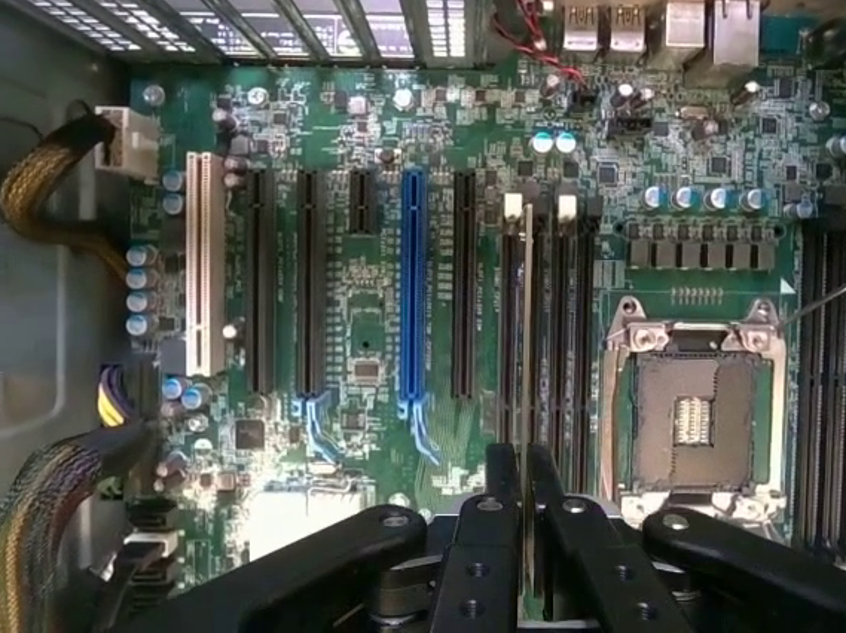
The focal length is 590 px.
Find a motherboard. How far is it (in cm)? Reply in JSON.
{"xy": [397, 272], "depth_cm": 23.8}
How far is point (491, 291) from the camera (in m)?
0.239
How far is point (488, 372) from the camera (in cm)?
24.0
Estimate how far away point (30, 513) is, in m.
0.156
